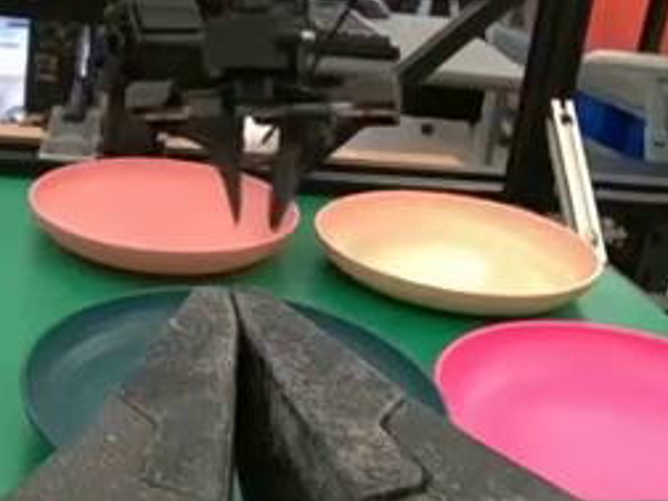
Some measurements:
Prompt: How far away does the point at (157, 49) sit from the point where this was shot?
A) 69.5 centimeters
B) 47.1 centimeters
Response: A

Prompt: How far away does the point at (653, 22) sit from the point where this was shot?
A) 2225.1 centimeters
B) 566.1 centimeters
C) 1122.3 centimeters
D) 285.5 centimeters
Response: D

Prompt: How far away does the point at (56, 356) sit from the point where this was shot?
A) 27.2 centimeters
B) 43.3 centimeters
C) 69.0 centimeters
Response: B

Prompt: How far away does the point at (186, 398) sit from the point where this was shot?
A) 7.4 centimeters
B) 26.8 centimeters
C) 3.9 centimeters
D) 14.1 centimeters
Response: A

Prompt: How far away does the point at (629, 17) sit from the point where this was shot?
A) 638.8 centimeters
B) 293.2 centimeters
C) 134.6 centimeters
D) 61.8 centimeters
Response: B

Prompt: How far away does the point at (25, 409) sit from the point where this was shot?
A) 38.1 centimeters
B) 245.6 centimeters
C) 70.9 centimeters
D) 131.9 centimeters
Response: A

